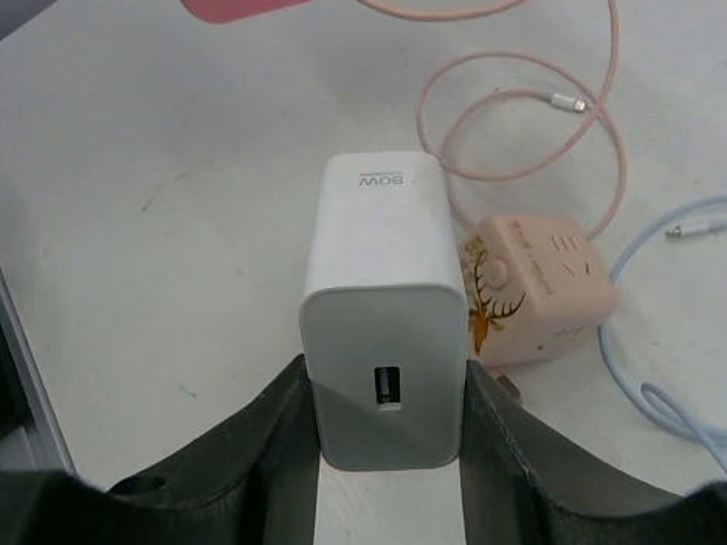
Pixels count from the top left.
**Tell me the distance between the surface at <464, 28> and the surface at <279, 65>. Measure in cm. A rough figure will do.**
approx. 13 centimeters

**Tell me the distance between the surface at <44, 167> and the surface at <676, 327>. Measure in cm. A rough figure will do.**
approx. 46 centimeters

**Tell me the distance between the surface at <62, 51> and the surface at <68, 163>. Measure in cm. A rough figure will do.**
approx. 12 centimeters

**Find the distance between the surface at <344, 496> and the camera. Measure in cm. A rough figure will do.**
approx. 32 centimeters

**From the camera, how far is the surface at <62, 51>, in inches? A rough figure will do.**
approx. 21 inches

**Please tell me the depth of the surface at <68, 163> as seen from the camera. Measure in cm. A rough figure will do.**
approx. 48 centimeters

